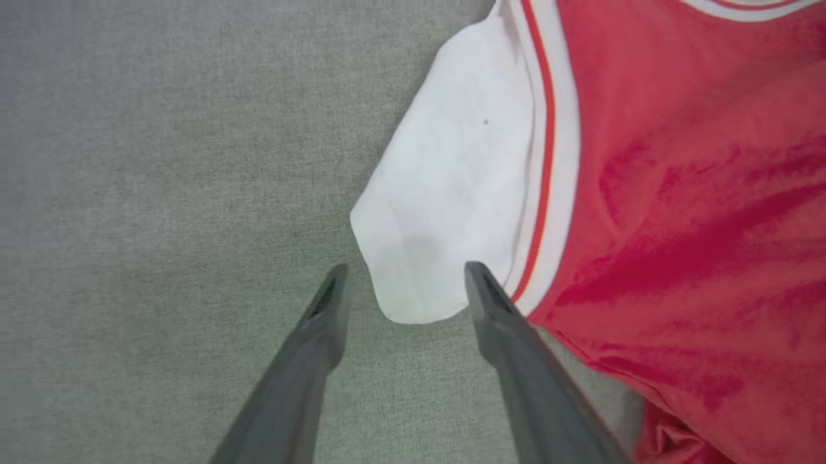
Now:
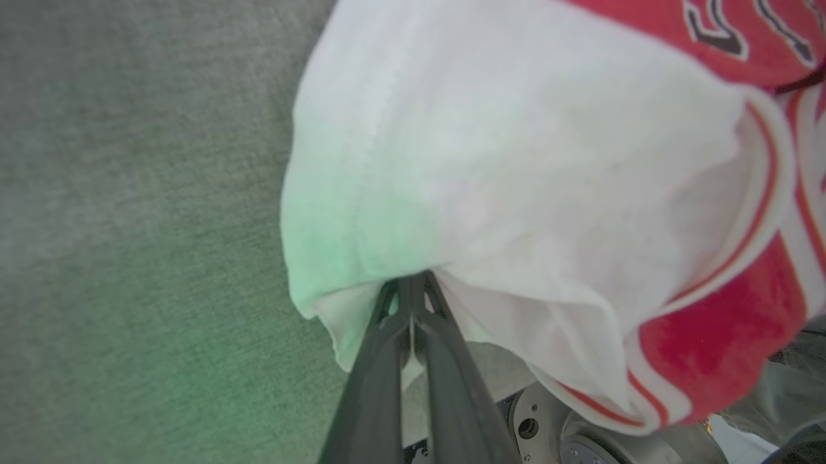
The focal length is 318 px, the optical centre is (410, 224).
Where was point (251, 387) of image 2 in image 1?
out of view
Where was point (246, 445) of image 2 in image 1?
out of view
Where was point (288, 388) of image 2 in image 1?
out of view
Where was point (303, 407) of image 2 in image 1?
out of view
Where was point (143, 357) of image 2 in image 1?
out of view
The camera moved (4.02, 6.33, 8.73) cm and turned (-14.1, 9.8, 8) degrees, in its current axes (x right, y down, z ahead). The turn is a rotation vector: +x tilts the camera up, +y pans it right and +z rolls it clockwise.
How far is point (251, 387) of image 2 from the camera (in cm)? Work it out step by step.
Same point in image 1: out of view, so can't triangulate
Depth: about 10.0 cm
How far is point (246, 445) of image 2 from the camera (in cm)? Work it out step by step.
Same point in image 1: out of view, so can't triangulate
Depth: about 10.3 cm
